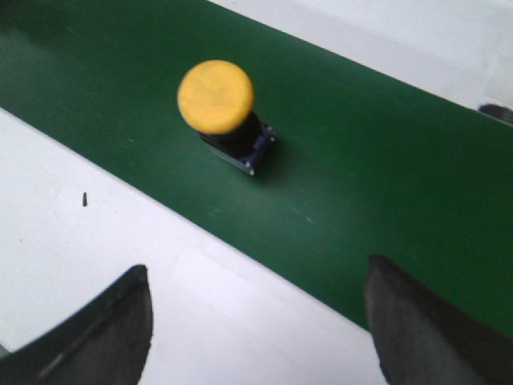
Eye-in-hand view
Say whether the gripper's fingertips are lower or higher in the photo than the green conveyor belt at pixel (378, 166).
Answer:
lower
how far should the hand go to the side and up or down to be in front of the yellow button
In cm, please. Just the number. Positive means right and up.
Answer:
-1.9, 4.6
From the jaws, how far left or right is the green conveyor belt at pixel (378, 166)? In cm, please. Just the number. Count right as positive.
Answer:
7.5
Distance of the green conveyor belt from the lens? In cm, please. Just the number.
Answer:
24.1
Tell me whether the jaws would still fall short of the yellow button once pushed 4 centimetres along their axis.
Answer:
yes
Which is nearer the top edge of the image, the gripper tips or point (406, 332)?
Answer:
the gripper tips
